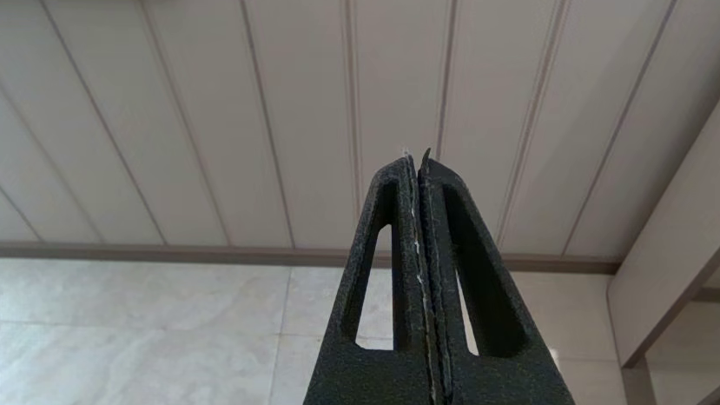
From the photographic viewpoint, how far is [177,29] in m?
0.655

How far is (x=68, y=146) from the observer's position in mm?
817

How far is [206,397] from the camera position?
879 mm

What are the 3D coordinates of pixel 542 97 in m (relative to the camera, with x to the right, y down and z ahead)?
(0.234, -0.135, 0.711)

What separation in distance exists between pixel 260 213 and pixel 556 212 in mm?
484

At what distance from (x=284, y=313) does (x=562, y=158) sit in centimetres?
52.1

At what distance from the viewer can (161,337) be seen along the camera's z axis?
0.942 meters

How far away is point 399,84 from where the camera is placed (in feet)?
2.316

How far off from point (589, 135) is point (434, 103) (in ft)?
0.728

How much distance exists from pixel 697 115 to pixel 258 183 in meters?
0.628

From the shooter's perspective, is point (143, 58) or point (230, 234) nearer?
point (143, 58)

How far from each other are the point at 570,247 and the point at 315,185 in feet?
1.504

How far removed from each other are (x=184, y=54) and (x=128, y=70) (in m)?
0.083

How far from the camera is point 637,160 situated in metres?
0.791

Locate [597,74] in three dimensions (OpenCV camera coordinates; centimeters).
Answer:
(29.3, -15.8, 67.8)

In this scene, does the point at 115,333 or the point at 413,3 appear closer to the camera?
the point at 413,3

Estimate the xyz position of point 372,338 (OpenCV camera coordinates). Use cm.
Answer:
(1.9, 22.7, 93.1)

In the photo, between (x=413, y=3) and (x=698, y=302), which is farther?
(x=698, y=302)

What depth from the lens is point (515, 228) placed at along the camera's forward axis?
3.045ft

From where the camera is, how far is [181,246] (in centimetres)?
101.6

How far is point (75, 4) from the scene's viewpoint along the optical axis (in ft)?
2.073
